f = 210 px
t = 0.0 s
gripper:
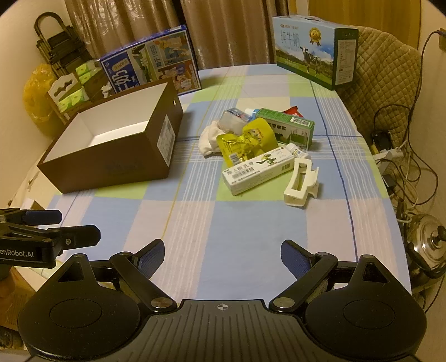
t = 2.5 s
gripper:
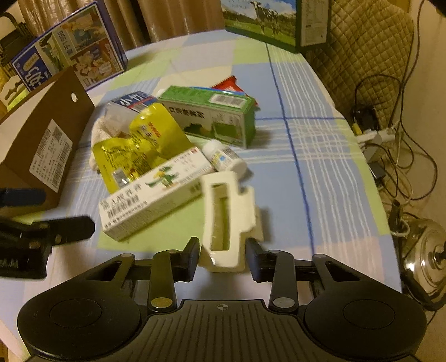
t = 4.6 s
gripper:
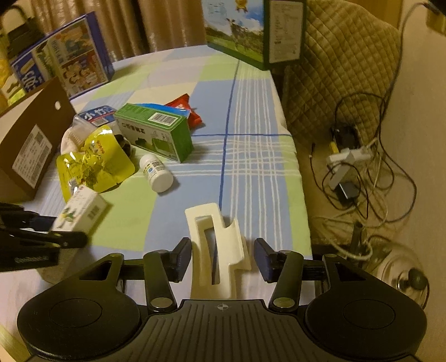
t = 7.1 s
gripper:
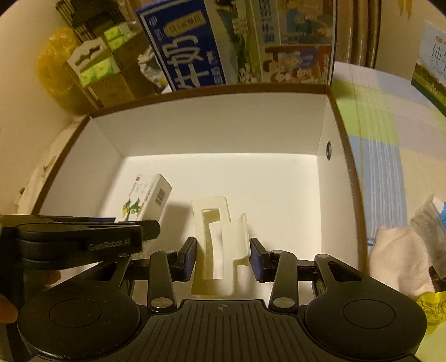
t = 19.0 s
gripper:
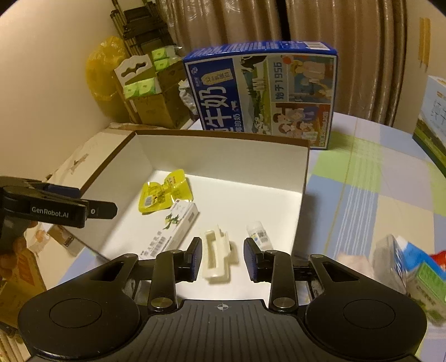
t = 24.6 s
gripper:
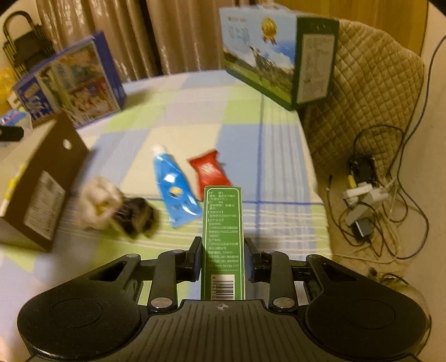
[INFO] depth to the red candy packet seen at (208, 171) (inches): 11.5
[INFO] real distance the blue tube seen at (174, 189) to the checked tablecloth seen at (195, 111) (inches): 8.5
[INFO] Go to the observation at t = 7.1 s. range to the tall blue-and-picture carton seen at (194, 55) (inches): 10.4
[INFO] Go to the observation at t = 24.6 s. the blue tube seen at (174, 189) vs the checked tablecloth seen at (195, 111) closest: blue tube
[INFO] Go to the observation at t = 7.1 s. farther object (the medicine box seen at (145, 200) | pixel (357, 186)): medicine box seen at (145, 200)
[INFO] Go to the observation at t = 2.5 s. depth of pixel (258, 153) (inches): 9.3
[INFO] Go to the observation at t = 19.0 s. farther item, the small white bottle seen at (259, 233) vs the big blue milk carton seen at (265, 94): big blue milk carton
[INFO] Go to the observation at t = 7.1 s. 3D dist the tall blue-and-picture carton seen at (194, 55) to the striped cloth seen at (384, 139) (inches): 13.2
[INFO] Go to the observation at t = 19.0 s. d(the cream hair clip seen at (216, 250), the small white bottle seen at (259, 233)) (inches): 2.7
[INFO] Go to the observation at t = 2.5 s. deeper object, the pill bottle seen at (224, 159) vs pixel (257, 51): pixel (257, 51)
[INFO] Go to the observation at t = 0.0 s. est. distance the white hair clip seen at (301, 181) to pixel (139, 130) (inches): 18.0
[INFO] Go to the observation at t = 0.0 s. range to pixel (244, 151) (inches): 14.9
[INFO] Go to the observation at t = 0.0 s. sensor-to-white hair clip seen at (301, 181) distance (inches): 12.9
